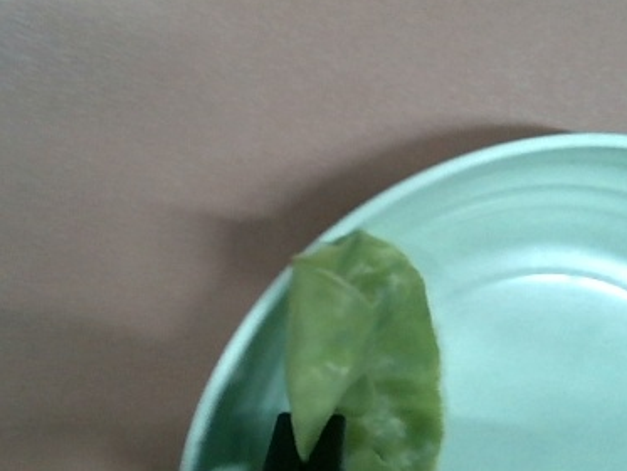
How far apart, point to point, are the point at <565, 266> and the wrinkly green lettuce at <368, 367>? About 2.5 inches
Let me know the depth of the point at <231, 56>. About 6.5 inches
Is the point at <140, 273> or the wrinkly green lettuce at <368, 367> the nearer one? The wrinkly green lettuce at <368, 367>
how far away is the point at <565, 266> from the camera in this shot About 6.6 inches
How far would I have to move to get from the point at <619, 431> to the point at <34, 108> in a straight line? About 7.0 inches
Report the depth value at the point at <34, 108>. About 6.4 inches
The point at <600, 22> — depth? About 6.6 inches
